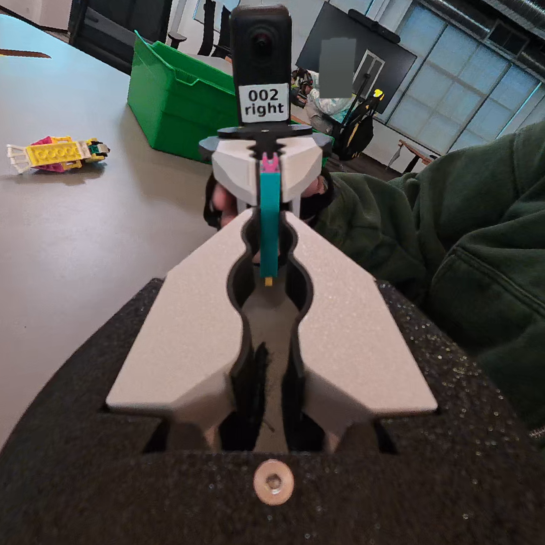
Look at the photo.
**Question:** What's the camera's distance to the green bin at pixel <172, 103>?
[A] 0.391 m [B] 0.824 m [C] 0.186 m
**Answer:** A

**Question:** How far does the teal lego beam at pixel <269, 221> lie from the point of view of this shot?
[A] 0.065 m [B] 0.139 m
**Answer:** B

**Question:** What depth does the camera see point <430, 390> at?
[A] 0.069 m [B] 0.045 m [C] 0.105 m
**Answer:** A

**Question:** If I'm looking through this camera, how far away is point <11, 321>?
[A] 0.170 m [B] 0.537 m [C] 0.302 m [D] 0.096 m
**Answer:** A

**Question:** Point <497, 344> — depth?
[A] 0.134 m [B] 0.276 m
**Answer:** B

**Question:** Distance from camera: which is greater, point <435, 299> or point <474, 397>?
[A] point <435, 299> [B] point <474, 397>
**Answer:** A

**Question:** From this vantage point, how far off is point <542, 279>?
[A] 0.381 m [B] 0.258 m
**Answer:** B

